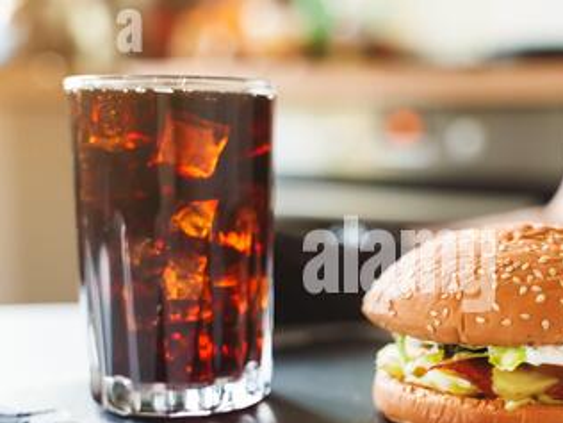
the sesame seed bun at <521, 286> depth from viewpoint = 577 mm.
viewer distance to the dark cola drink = 601 mm.
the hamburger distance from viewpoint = 571 mm.
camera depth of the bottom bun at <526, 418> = 573 mm.
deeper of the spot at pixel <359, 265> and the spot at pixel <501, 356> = The spot at pixel <359, 265>.
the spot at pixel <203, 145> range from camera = 601 mm.
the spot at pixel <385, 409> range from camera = 606 mm.
